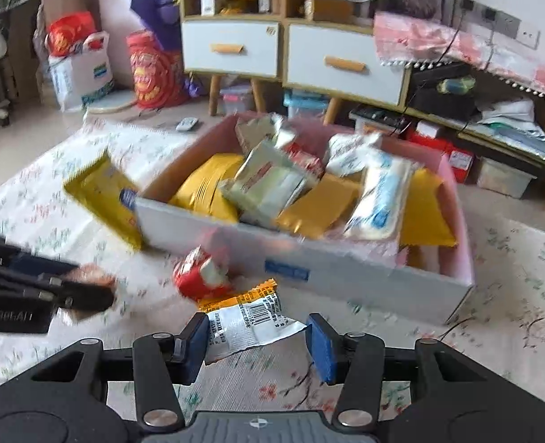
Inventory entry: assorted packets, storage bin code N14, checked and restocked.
1. between point (x=377, y=74) and the orange-and-white snack packet seen at (x=247, y=319) which is further from camera
point (x=377, y=74)
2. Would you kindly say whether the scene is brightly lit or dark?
The scene is brightly lit, and the objects are easy to see.
3. Give me the range from the camera to point (x=31, y=133).
about 1275mm
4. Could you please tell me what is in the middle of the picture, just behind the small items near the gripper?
It is an open box filled with assorted packets.
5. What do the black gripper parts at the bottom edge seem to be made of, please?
Black plastic, by the look of it
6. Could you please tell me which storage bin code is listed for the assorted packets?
Bin code N14
7. Depth reading at point (x=412, y=87)?
about 871mm
